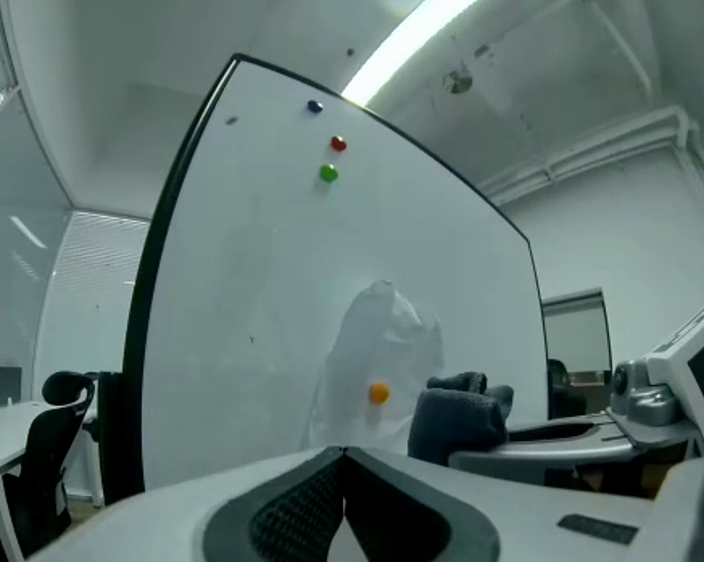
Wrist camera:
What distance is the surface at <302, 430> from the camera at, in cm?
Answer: About 23.4cm.
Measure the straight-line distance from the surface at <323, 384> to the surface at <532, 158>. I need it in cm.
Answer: About 282.7cm.
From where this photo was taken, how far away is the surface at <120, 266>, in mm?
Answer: About 1549mm.
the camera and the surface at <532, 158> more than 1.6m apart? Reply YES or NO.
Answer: YES.
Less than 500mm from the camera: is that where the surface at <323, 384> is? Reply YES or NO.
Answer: YES.
